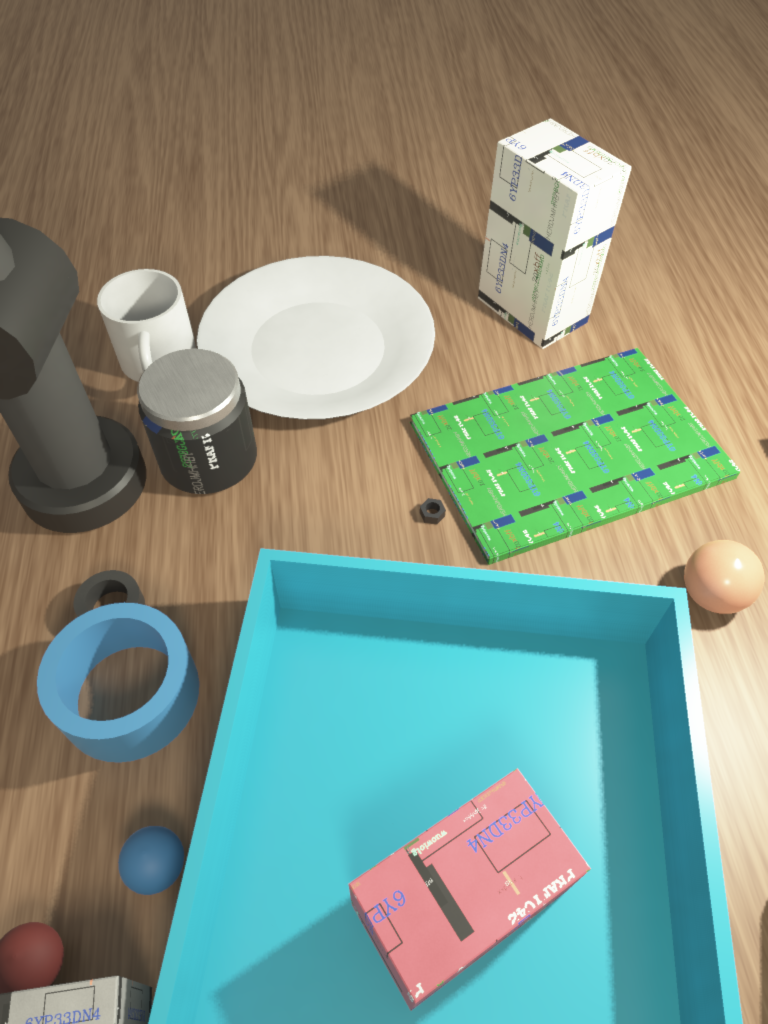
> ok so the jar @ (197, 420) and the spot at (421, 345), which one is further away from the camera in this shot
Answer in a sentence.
Of the pair the jar @ (197, 420) and the spot at (421, 345), the one farther out is the spot at (421, 345).
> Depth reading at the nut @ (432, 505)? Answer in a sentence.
From the viewpoint of this photo, the nut @ (432, 505) is 66.9 cm away.
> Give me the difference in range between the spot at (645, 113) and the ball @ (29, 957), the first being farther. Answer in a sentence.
In this image, the spot at (645, 113) is behind the ball @ (29, 957) by roughly 60.7 cm.
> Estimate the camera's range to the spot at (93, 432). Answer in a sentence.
The camera is separated from the spot at (93, 432) by 62.1 cm.
